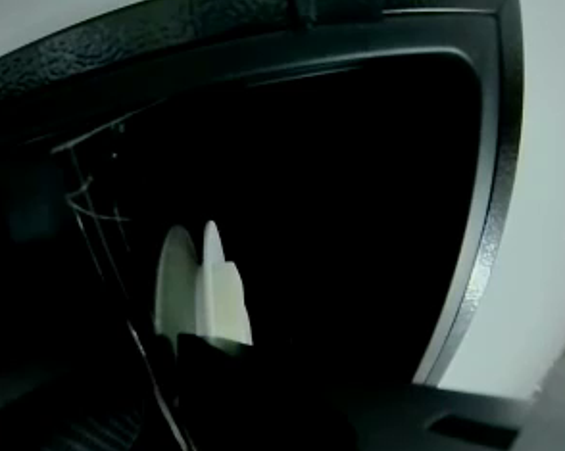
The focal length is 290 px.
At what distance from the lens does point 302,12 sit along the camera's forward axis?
3.44 inches

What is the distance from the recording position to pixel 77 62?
74mm

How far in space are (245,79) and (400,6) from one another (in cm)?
6.5

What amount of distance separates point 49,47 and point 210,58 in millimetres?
60

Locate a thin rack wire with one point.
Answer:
(108, 267)

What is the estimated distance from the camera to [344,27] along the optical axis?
94mm

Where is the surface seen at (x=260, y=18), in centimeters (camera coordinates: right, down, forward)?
(-0.3, -6.9, 8.6)

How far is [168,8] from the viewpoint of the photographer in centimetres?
7.6

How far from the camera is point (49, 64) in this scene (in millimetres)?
71

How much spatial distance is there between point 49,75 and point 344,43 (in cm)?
10.9

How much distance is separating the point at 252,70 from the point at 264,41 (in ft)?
0.038

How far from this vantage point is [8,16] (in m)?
0.277

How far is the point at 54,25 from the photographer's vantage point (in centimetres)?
32.4

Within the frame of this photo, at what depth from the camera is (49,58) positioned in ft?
0.229

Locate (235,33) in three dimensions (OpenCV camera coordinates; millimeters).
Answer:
(-11, -64, 86)

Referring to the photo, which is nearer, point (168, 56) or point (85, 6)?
point (168, 56)

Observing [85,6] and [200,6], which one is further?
[85,6]
